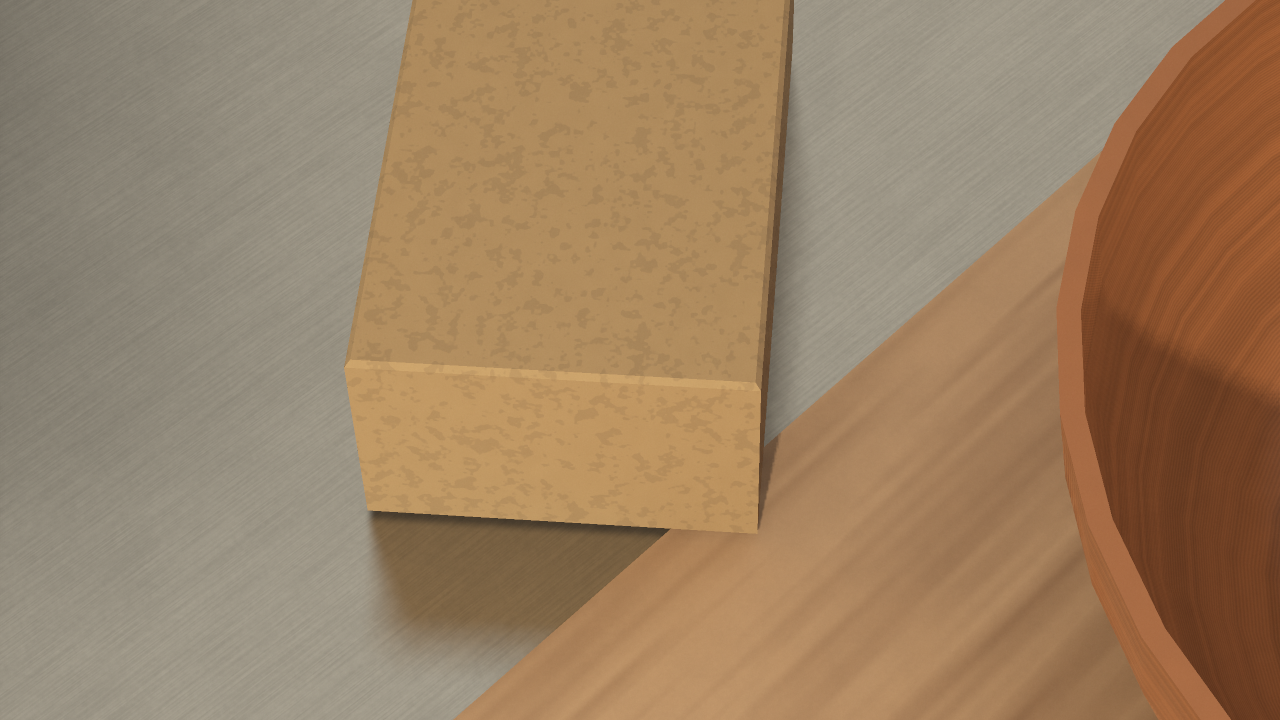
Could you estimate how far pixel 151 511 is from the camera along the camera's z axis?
41.5 centimetres

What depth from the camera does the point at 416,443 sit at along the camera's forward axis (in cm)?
39.8

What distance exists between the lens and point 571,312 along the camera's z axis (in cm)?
39.0

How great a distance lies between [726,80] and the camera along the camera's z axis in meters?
0.42

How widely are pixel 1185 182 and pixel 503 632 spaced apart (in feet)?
0.37

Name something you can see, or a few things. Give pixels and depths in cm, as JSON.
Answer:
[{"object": "box", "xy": [575, 263], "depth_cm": 39.5}]

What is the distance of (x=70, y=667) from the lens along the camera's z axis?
39.9 centimetres

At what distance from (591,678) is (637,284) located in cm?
5.5

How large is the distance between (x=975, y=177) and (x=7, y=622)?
0.16m

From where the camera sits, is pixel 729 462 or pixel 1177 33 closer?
pixel 729 462

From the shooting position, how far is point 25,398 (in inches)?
16.83

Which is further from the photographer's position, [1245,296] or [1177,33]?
[1177,33]

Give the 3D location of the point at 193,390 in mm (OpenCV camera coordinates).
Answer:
(-67, 5, 428)

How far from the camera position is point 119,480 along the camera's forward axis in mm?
418

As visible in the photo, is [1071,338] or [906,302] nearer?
[1071,338]

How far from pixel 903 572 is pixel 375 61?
0.424 ft

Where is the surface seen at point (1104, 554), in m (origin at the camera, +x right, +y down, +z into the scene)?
(0.054, 0.022, 0.329)

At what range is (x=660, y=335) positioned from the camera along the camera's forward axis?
0.39m
